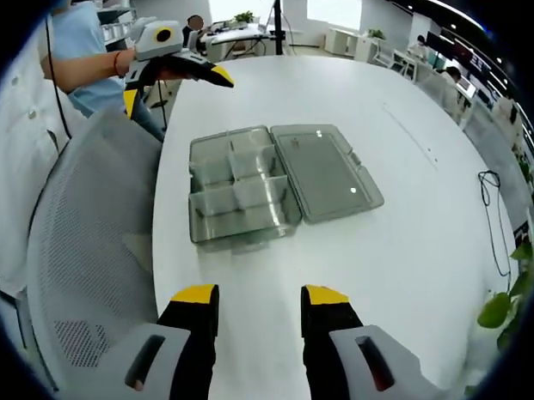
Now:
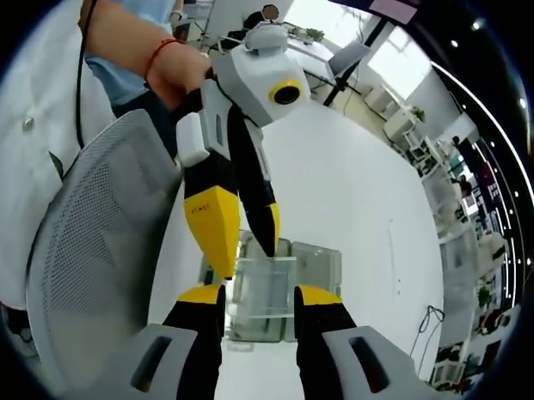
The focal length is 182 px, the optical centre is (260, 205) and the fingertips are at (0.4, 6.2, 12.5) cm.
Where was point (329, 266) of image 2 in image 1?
[330, 141]
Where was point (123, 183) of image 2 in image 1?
[106, 162]
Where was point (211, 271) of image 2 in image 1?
[193, 178]
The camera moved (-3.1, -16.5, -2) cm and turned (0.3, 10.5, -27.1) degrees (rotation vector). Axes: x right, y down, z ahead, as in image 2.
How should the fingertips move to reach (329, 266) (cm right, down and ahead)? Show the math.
Same point in image 1: (330, 141)
Lens distortion: too large to triangulate
Depth by eye ≈ 30.6 cm
Right of the camera ≈ 12.8 cm
Down from the camera ≈ 11.3 cm
Offset = (right, down, depth) - fingertips = (12.8, 11.3, 30.6) - (0.4, 6.2, 12.5) = (12.4, 5.1, 18.1) cm
Between the fingers? no
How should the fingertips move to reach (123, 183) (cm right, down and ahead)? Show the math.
Same point in image 1: (106, 162)
Lens distortion: too large to triangulate
Depth by eye ≈ 20.2 cm
Right of the camera ≈ -19.3 cm
Down from the camera ≈ -3.1 cm
Offset = (right, down, depth) - fingertips = (-19.3, -3.1, 20.2) - (0.4, 6.2, 12.5) = (-19.7, -9.3, 7.7) cm
Between the fingers? no
